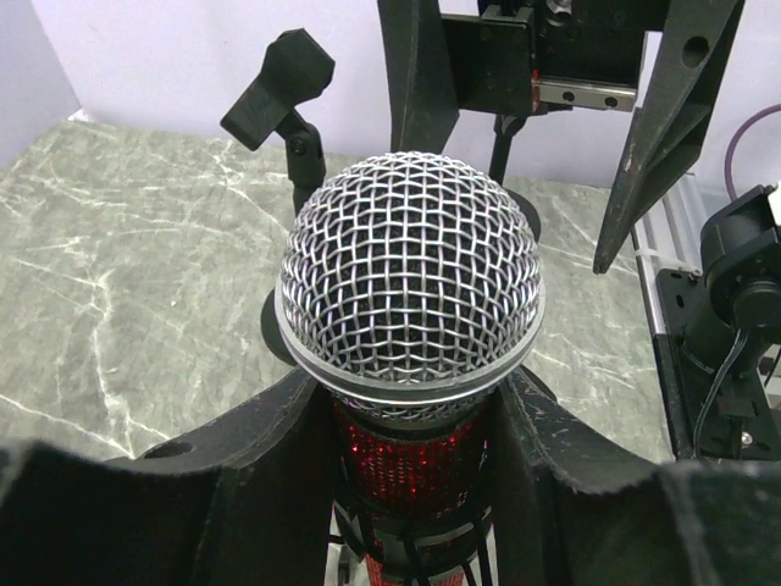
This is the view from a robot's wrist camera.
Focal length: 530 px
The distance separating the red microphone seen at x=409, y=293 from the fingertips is 63mm.
